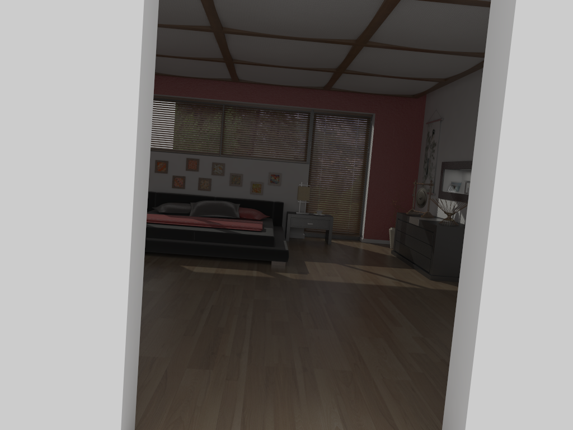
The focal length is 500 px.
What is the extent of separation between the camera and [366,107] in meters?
7.98

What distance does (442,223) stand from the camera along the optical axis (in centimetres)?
586

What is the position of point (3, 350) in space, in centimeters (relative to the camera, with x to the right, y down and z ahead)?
(-95, 46, 167)

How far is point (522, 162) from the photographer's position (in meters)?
1.67

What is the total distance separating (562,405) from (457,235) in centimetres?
384

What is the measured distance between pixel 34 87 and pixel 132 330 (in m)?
0.88

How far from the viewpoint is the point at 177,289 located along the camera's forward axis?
4.21 m

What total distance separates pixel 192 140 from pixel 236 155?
753 mm

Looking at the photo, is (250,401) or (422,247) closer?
(250,401)

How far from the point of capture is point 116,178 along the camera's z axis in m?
1.63

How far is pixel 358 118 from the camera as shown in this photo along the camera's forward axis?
27.0 ft

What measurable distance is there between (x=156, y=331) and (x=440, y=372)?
172 cm

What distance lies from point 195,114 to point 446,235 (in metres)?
4.56

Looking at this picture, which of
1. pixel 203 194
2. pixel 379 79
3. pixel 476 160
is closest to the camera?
pixel 476 160

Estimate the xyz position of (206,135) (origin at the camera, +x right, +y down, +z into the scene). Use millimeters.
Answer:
(-1310, -1301, 8097)

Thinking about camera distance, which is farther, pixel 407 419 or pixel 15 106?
pixel 407 419

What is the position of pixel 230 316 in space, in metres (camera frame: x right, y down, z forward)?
(-0.40, 0.73, 3.56)

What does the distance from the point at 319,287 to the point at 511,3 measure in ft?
11.1

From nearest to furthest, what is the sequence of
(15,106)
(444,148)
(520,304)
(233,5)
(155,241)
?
1. (15,106)
2. (520,304)
3. (233,5)
4. (155,241)
5. (444,148)

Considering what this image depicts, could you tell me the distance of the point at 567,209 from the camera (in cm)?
169

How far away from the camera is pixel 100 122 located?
63.3 inches

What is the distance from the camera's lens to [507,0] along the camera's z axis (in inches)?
66.4

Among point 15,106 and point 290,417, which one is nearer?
point 15,106
